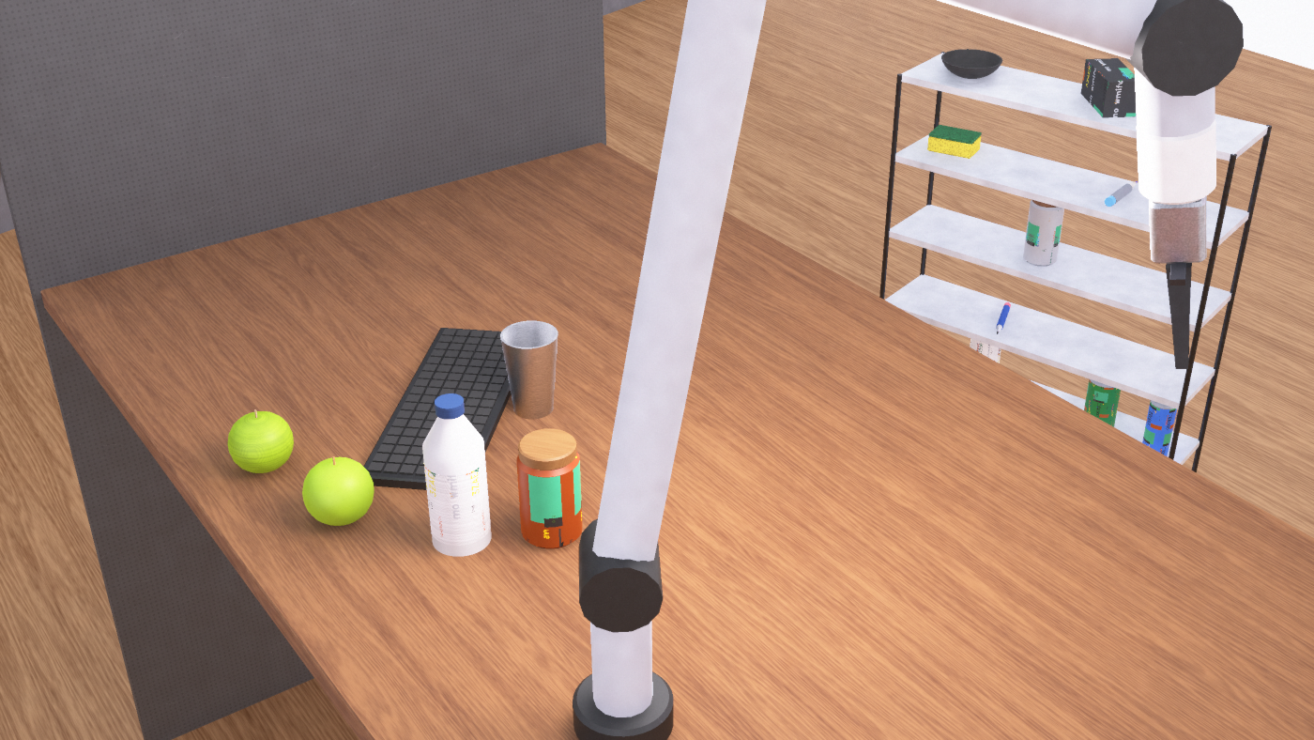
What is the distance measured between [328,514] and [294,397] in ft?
1.031

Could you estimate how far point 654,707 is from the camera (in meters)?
1.330

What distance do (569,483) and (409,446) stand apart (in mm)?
273

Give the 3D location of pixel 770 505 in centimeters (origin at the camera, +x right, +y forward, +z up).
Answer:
(12.8, 165.6, -15.3)

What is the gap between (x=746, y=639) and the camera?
146.1 cm

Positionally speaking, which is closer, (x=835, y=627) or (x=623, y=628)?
(x=623, y=628)

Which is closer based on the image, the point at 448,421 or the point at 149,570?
the point at 448,421

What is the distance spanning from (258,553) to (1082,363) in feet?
6.335

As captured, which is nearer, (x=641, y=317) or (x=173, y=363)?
(x=641, y=317)

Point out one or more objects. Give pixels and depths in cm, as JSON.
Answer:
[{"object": "bottle", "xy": [456, 481], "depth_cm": 153.0}, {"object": "jar", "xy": [549, 488], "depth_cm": 154.3}]

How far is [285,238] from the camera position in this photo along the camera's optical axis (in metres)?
2.268

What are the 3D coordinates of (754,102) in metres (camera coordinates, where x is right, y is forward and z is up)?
(0.354, 5.337, 0.972)

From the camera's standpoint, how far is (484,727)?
1.359 metres

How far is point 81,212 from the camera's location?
211.1 cm

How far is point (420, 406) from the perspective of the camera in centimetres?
181.2

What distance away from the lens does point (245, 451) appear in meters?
1.679

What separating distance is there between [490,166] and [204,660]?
999 mm

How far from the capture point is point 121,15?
2.029 meters
